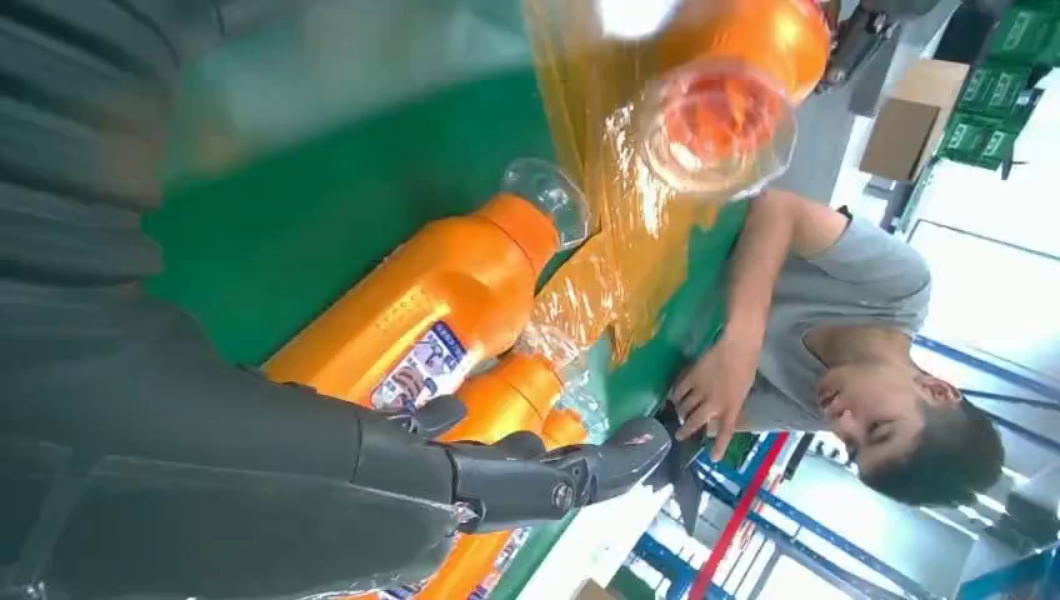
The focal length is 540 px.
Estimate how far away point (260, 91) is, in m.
0.207
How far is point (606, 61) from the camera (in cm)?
36.2
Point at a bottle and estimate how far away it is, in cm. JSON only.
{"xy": [431, 315], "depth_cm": 24.2}
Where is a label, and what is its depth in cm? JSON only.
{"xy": [429, 374], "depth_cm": 24.5}
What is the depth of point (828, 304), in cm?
84.6
